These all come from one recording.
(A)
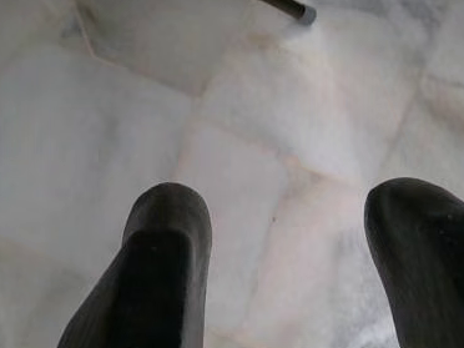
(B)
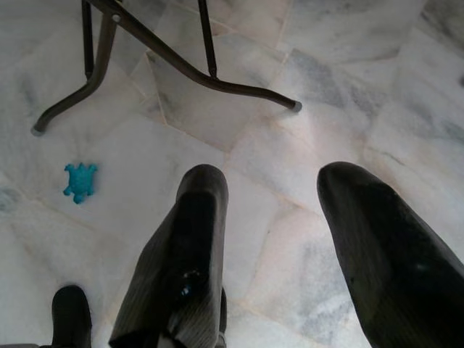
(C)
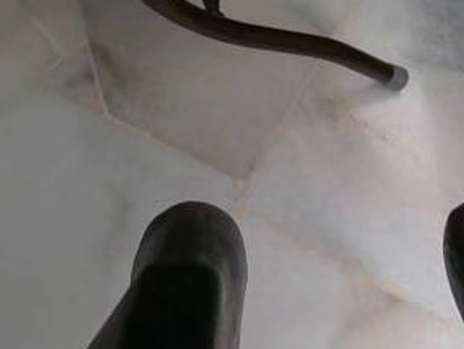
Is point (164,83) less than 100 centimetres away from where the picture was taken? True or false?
true
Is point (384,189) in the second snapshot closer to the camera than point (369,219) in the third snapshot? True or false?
true
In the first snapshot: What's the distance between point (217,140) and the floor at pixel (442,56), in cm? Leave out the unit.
37.0
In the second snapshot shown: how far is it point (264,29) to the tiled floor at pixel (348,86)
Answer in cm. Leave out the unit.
27.7
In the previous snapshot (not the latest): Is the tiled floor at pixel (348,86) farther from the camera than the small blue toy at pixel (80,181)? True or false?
true
